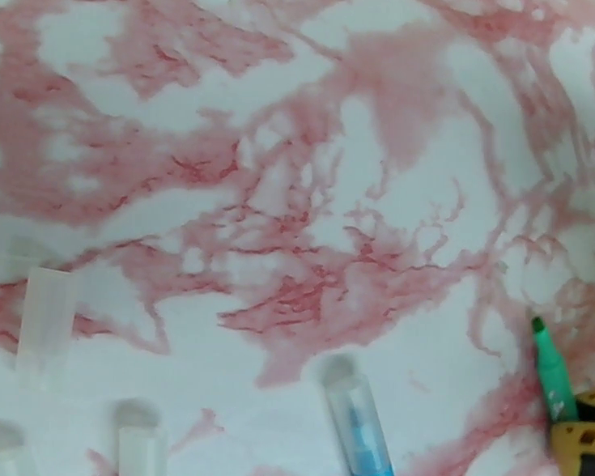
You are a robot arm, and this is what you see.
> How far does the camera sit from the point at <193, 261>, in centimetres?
17.3 cm
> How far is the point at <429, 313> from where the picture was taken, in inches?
8.5 in
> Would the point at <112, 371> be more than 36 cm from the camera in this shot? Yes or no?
no
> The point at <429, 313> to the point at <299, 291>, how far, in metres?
0.060 m
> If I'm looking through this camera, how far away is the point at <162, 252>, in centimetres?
16.9 cm
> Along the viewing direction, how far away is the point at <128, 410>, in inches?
6.3 in
